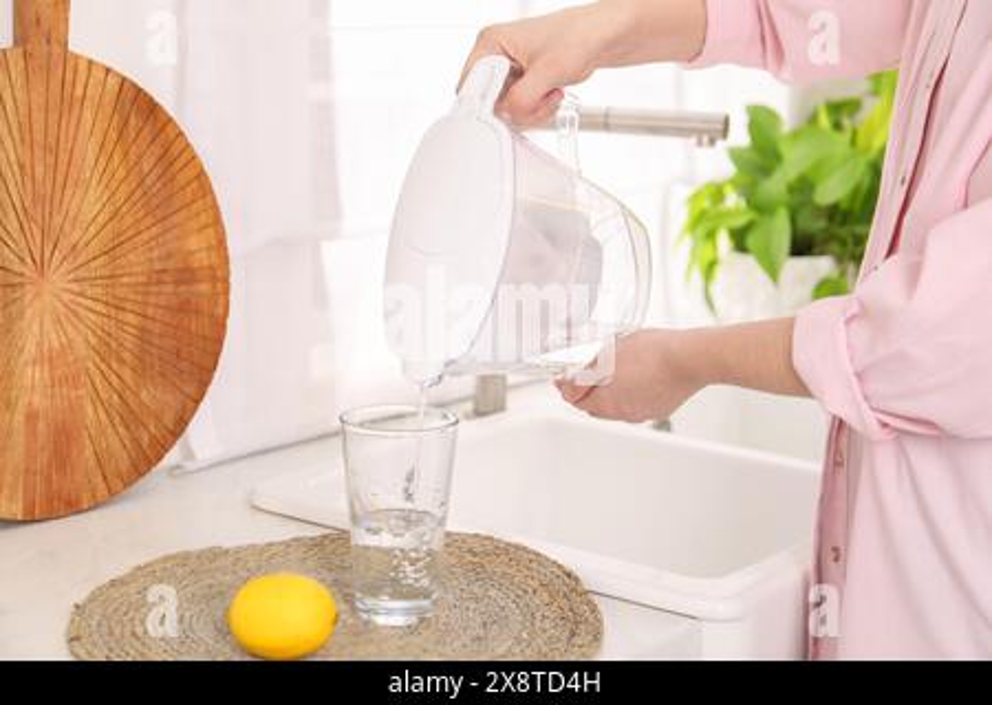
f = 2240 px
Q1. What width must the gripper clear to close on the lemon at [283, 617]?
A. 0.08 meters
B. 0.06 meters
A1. B

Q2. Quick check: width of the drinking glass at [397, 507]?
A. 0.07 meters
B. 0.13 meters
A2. A

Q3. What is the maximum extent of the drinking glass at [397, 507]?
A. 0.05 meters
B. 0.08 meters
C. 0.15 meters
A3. C

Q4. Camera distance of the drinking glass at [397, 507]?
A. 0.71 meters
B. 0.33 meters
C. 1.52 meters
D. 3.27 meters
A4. C

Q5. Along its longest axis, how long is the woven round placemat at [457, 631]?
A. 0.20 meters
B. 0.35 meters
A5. B

